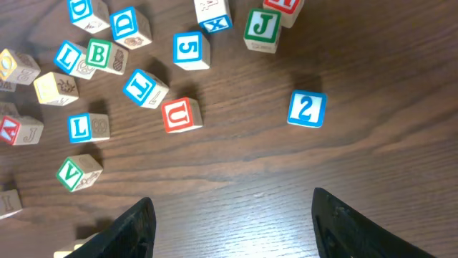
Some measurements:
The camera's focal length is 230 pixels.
Query: am I lined up on the red-lettered cube @ column 182, row 117 to within 2 cm
Yes or no?
Result: No
Query: sideways offset the plain-looking yellow block @ column 56, row 89 vs gripper
Reply in plain English.
Result: Approximately 20.0 cm left.
Query: How far forward until the jaws are level with the red-lettered cube @ column 182, row 117? Reply in plain English.
Result: Roughly 14.3 cm.
Query: if the hand moves 10 cm straight ahead, does it still fall short of the plain-looking yellow block @ column 56, row 89
Yes or no?
Result: Yes
